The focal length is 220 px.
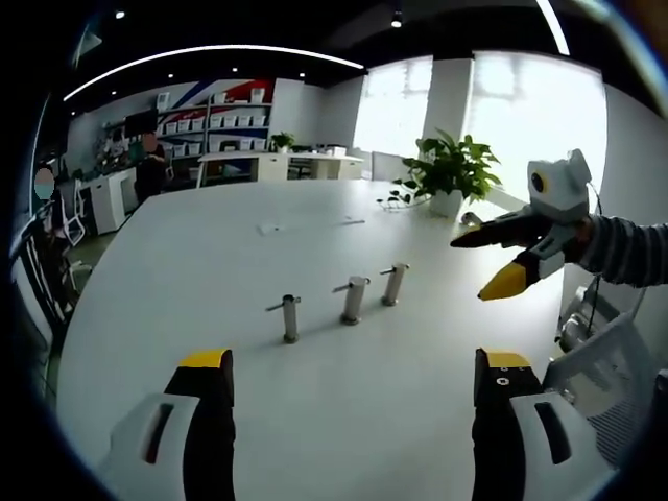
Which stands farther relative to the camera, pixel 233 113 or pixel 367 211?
pixel 233 113

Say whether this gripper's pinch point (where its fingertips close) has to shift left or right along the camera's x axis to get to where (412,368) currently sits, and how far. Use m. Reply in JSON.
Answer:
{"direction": "right", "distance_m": 0.071}

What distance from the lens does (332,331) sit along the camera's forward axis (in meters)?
0.264

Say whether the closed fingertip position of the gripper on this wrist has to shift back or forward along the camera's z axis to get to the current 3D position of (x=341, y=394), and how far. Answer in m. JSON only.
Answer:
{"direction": "forward", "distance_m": 0.074}

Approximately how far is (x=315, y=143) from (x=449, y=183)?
5.240 m

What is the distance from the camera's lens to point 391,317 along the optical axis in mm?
301

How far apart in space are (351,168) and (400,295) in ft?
10.526

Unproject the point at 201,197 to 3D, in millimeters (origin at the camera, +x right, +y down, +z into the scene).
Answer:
(-562, -222, 689)

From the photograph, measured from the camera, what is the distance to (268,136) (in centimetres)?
430.4

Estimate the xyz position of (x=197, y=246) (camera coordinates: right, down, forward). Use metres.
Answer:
(-0.318, -0.019, 0.387)

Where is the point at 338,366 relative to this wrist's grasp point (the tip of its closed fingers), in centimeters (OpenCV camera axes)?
(-1.4, 6.3, 10.4)

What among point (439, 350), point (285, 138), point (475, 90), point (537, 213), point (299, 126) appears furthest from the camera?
point (299, 126)

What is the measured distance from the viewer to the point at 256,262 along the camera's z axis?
1.228 feet

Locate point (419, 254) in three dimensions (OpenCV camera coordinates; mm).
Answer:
(164, -4, 498)

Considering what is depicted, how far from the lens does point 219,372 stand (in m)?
0.073

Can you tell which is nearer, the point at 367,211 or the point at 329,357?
the point at 329,357

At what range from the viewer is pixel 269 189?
867 mm

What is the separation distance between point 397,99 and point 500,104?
72.92 inches

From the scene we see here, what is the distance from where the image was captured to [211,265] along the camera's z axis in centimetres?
34.0

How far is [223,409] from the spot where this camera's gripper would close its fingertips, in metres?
0.077

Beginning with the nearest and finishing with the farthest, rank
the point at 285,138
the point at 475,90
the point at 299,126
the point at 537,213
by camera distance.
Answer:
1. the point at 537,213
2. the point at 475,90
3. the point at 285,138
4. the point at 299,126

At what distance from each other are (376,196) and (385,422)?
36.08 inches

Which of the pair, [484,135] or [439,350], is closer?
[439,350]

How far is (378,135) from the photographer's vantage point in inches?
138.73

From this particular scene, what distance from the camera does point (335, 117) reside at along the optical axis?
443.5 cm

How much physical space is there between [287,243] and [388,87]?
4048 mm

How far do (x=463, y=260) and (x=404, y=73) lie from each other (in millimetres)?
3832
